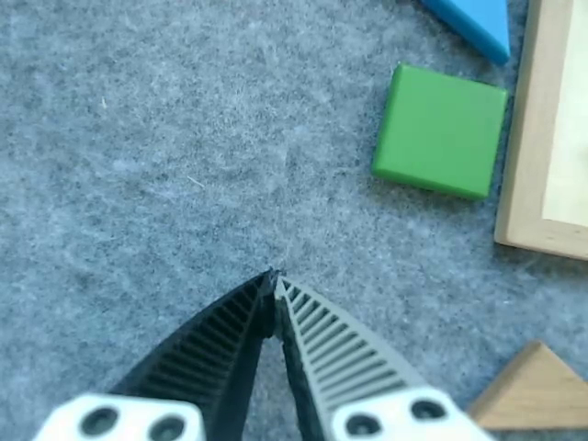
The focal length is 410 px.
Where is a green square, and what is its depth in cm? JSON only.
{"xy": [440, 130], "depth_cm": 12.6}
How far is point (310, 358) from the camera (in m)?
0.089
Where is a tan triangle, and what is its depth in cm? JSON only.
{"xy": [533, 404], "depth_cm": 12.0}
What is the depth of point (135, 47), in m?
0.138
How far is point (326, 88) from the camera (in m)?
0.137
